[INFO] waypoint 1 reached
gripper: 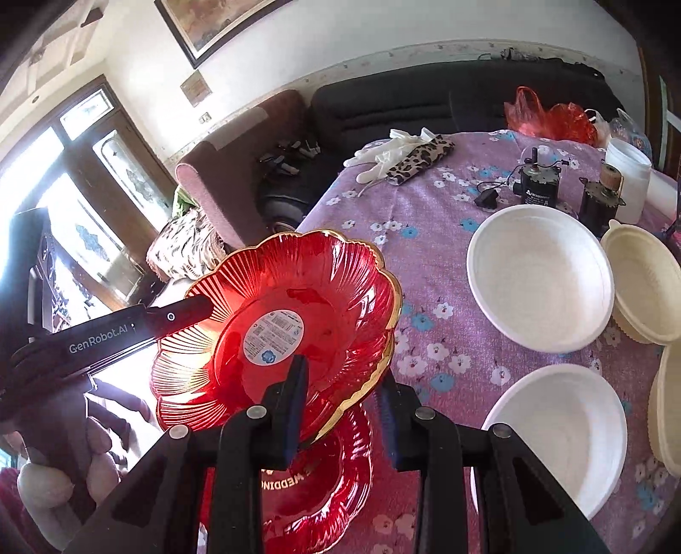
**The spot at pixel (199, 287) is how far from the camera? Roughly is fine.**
The camera is 0.18 metres from the spot at pixel (199, 287).

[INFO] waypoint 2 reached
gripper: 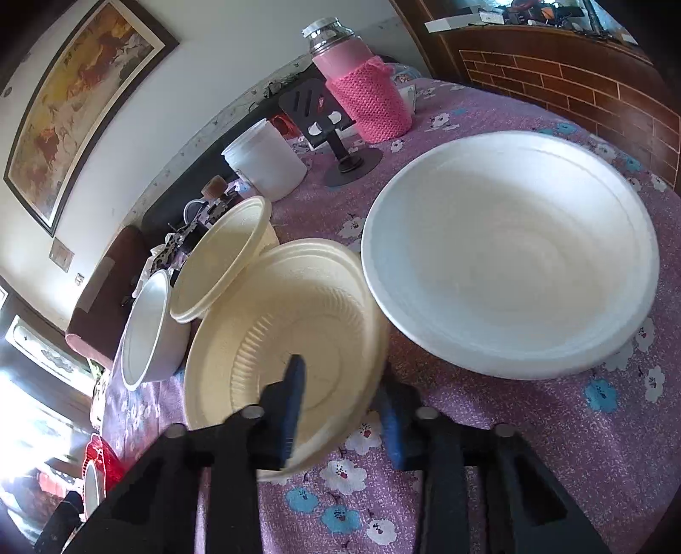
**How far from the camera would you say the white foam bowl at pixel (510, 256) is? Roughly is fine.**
Around 0.14 metres.

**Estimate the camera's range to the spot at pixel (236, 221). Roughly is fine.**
The depth is 0.28 metres.

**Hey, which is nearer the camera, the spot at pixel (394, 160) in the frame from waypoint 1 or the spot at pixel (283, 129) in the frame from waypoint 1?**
The spot at pixel (394, 160) in the frame from waypoint 1 is the nearer one.

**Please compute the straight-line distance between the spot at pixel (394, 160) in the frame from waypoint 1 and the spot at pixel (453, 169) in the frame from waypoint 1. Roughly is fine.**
The distance is about 0.11 metres.

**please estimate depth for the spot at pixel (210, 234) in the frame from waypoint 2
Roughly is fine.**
The spot at pixel (210, 234) in the frame from waypoint 2 sits about 0.29 metres away.

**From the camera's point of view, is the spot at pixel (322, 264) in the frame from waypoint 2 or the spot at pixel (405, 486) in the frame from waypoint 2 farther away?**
The spot at pixel (322, 264) in the frame from waypoint 2.

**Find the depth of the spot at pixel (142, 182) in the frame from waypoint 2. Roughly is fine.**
1.31 metres.

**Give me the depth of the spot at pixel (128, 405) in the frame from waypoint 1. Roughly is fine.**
Estimated at 1.34 metres.

